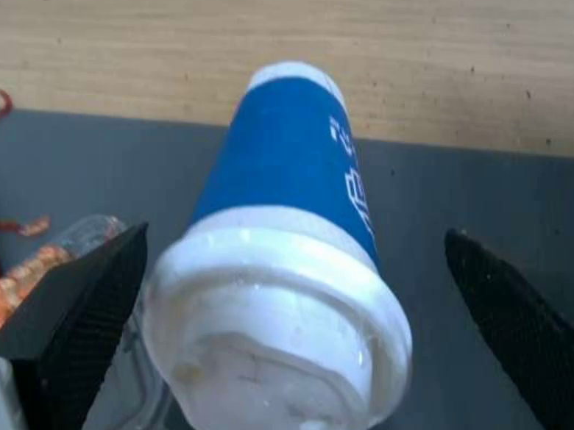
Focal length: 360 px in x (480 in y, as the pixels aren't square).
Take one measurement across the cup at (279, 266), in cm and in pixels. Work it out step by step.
Physical size ≈ 8.1 cm
Edges: (143, 306), (375, 239)
Size in the image = √((375 - 143)² + (306 - 239)²) = 241 px
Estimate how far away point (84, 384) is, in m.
0.086
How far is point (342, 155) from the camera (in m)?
0.152
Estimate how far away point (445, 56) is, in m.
0.285
